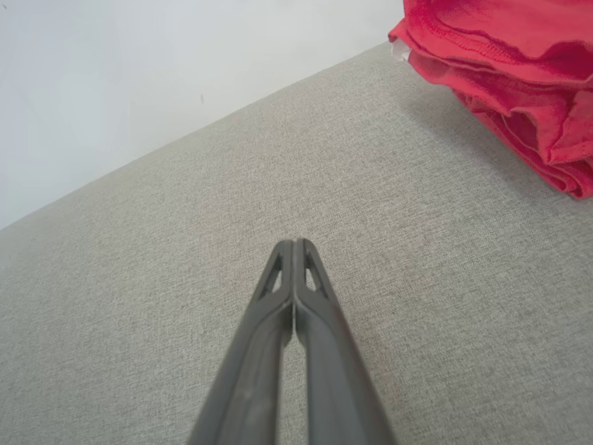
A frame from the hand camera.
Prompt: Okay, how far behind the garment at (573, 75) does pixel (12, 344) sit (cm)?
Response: ~12.8 cm.

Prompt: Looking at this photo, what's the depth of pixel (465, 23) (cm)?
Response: ~18.2 cm.

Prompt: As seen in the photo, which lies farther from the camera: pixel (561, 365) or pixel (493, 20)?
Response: Pixel (493, 20).

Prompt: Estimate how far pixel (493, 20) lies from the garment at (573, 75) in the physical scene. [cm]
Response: ~7.1 cm.

